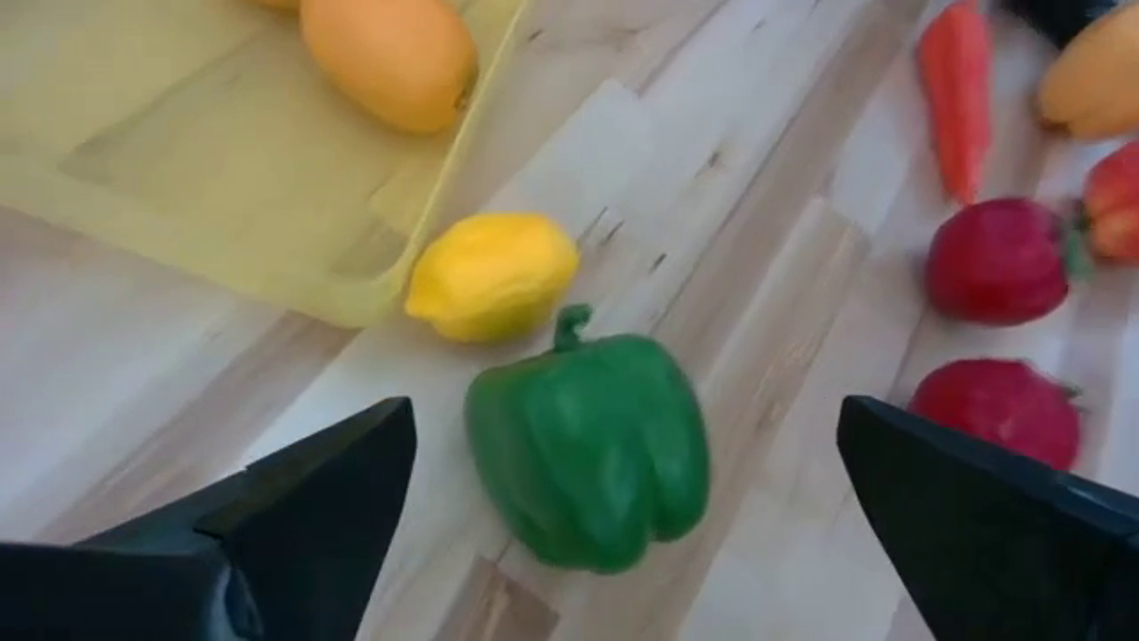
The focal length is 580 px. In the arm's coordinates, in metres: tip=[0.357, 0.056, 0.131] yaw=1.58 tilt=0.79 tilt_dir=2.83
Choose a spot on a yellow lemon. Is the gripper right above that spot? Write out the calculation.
Yellow lemon: at (493, 276)
Where the gripper would land: (534, 479)
Gap right in the picture ≈ -0.014 m
Gap up in the picture ≈ 0.074 m
Picture right, in the arm's axes = (cos(yaw), sin(yaw)) = (cos(1.58), sin(1.58)) = (-0.009, 1.000)
Picture up, in the arm's axes = (-sin(yaw), cos(yaw)) = (-1.000, -0.009)
Move = gap right × picture right + gap up × picture up = -0.014 × (-0.009, 1.000) + 0.074 × (-1.000, -0.009) = (-0.074, -0.015) m
Goal = tip + move = (0.357, 0.056) + (-0.074, -0.015) = (0.283, 0.041) m
Distance to move = √((-0.074)² + (-0.015)²) = 0.076 m
Lined up (within 0.02 m)? 0.076 ≥ 0.02, so no
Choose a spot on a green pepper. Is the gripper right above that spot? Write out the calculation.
Green pepper: at (588, 444)
Where the gripper would land: (534, 479)
Gap right in the picture ≈ 0.014 m
Gap up in the picture ≈ 0.010 m
Picture right, in the arm's axes = (cos(yaw), sin(yaw)) = (cos(1.58), sin(1.58)) = (-0.009, 1.000)
Picture up, in the arm's axes = (-sin(yaw), cos(yaw)) = (-1.000, -0.009)
Move = gap right × picture right + gap up × picture up = 0.014 × (-0.009, 1.000) + 0.010 × (-1.000, -0.009) = (-0.010, 0.014) m
Goal = tip + move = (0.357, 0.056) + (-0.010, 0.014) = (0.347, 0.070) m
Distance to move = √((-0.010)² + 0.014²) = 0.017 m
Lined up (within 0.02 m)? 0.017 < 0.02, so yes
